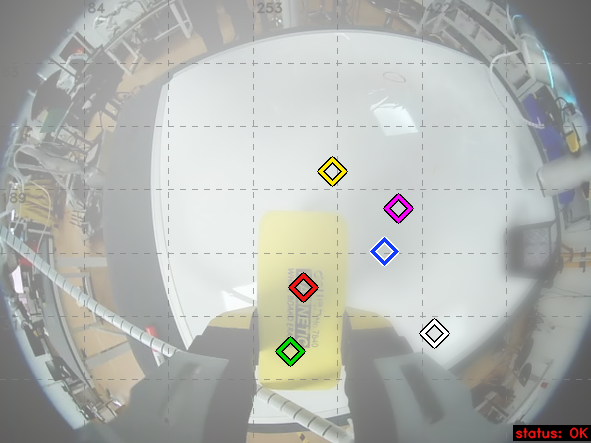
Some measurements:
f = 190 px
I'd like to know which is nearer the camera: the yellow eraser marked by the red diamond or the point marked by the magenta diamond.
the yellow eraser marked by the red diamond
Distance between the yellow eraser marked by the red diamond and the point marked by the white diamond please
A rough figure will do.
approximately 201 millimeters
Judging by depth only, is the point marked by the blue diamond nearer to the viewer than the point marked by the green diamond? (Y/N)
N
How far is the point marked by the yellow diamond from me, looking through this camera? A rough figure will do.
approximately 189 millimeters
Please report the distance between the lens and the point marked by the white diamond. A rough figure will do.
approximately 165 millimeters
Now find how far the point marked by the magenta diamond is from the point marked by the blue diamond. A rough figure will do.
approximately 47 millimeters
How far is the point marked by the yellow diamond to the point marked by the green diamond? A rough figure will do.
approximately 163 millimeters
